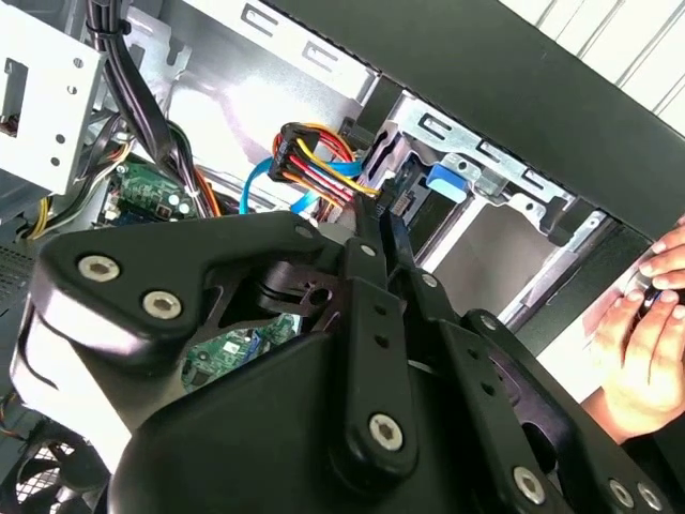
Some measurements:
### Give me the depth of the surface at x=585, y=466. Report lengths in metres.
Maybe 0.08 m.

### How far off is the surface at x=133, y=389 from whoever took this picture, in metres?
The surface at x=133, y=389 sits about 0.07 m away.

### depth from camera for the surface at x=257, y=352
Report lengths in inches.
The depth is 15 in.

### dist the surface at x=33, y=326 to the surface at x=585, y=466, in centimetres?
Roughly 10 cm.

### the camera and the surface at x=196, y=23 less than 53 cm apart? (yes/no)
yes

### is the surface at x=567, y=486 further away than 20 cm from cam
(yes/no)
no

